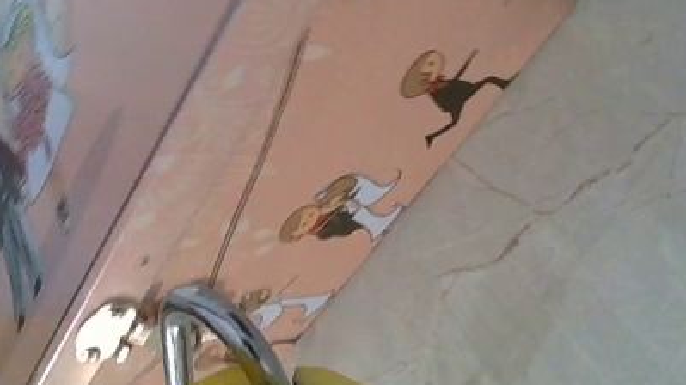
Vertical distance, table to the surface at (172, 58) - 3 in.
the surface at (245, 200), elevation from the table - 2 in.
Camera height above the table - 6 in.
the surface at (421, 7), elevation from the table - 2 in.
